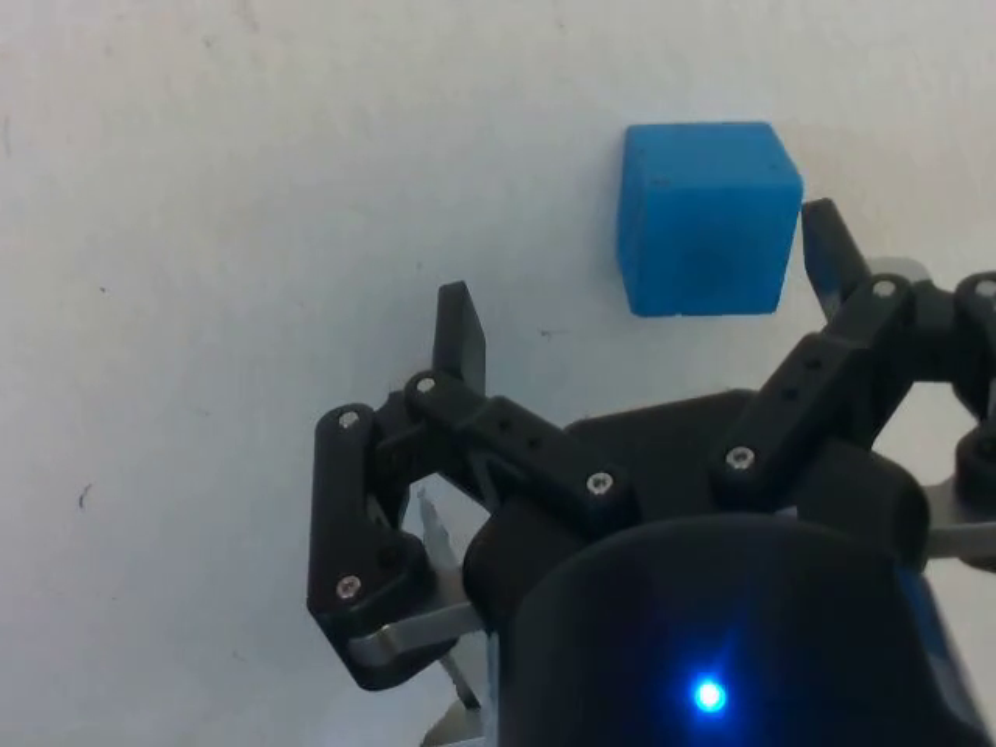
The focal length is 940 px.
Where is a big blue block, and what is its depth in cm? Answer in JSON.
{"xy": [708, 218], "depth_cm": 28.7}
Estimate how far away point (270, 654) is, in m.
0.49
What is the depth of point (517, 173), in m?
0.33
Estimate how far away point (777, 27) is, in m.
0.31
